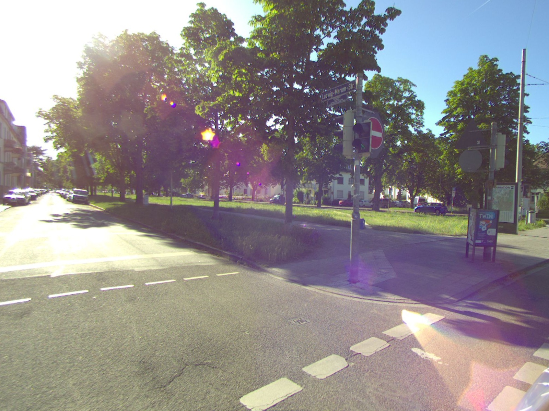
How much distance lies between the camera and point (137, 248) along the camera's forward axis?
967cm

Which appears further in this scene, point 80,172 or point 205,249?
point 80,172

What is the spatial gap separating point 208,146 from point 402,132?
2388 centimetres

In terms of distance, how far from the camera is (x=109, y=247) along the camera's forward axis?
945 centimetres

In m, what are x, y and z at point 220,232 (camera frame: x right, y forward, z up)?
(-1.85, 11.70, -0.90)

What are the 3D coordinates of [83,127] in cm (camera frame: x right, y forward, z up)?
(-1896, 3428, 751)

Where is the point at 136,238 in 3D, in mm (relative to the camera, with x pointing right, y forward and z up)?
(-4641, 11556, -1079)

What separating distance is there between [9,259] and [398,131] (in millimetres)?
34158

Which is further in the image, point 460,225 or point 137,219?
point 137,219

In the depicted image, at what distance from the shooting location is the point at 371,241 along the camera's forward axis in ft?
34.7

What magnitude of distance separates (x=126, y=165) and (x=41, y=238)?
25.5 metres

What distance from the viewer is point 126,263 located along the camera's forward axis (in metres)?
7.60

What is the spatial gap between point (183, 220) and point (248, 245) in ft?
28.3

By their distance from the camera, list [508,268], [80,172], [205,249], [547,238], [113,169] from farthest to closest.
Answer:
[80,172] → [113,169] → [547,238] → [205,249] → [508,268]

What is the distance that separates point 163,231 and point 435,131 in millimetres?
34446

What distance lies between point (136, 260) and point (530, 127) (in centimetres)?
3264

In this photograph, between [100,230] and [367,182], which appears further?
[367,182]

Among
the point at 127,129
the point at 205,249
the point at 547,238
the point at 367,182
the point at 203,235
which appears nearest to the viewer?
the point at 205,249

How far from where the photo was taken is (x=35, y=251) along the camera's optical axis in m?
8.65

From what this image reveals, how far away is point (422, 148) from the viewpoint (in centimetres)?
3644

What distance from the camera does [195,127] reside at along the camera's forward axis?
16569mm

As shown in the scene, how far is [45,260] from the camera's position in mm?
7651

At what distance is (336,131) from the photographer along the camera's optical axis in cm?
665
